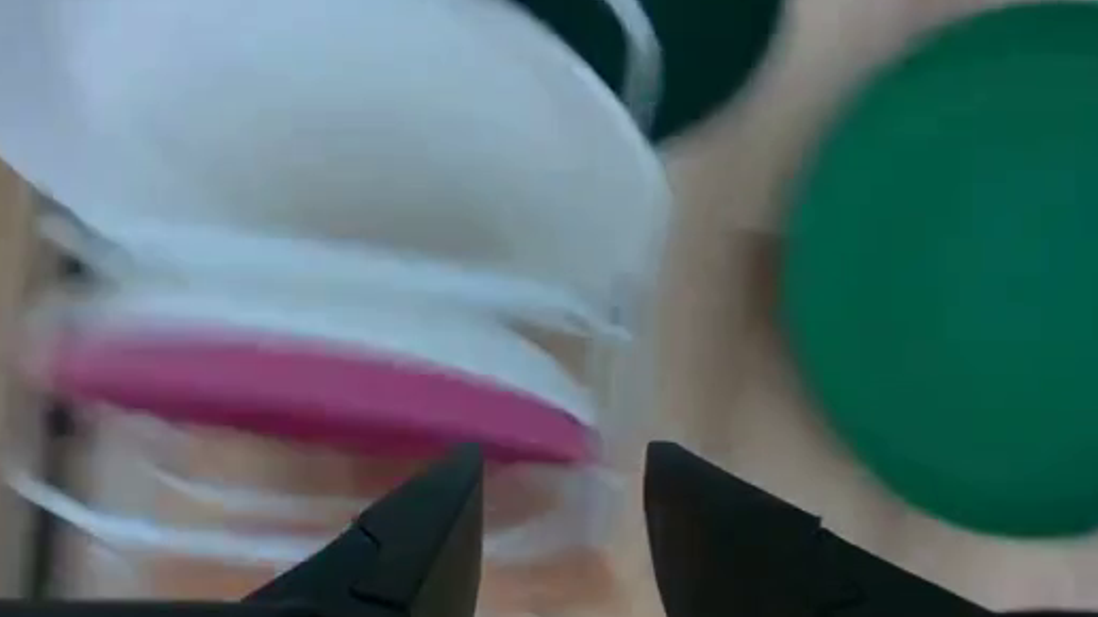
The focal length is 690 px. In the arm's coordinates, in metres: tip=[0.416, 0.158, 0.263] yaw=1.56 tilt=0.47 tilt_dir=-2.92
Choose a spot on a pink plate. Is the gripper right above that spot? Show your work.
Pink plate: pixel (305, 392)
Where the gripper would land: (577, 456)
Offset right in the image ≈ -0.065 m
Offset up in the image ≈ 0.017 m
Image right, in the arm's axes = (cos(yaw), sin(yaw)) = (cos(1.56), sin(1.56)) = (0.011, 1.000)
Image up, in the arm's axes = (-sin(yaw), cos(yaw)) = (-1.000, 0.011)
Move = offset right * image right + offset up * image up = -0.065 * (0.011, 1.000) + 0.017 * (-1.000, 0.011) = (-0.018, -0.065) m
Goal = tip + move = (0.416, 0.158) + (-0.018, -0.065) = (0.398, 0.093) m
Distance to move = sqrt((-0.018)^2 + (-0.065)^2) = 0.067 m
Lined up (within 0.02 m)? 0.067 >= 0.02, so no
